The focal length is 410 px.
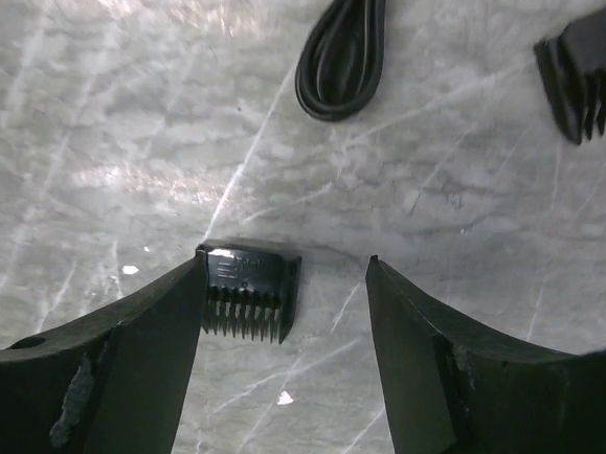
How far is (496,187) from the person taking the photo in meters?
0.180

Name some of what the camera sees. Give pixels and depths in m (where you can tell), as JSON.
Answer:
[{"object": "coiled black cable", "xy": [350, 47]}, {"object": "black comb guard", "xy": [250, 288], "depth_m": 0.195}]

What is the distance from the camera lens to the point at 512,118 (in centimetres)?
17.0

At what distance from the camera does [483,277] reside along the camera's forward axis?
0.193 metres

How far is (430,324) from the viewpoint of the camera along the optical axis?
87mm

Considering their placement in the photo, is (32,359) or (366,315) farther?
(366,315)

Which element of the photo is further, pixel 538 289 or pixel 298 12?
pixel 538 289

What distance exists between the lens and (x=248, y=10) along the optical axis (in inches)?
6.45

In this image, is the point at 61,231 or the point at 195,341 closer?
the point at 195,341

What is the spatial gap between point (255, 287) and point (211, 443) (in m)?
0.110

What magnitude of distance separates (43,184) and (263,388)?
0.152 metres

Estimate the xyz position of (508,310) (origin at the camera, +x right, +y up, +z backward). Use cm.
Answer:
(9.8, -4.0, -19.8)

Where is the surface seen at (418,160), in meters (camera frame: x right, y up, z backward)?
(0.050, 0.029, -0.178)

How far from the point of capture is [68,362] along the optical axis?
0.209 ft

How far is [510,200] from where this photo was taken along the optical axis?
0.593ft

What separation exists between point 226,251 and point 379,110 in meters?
0.094

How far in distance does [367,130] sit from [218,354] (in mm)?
137

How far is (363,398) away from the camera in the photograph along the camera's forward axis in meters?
0.220
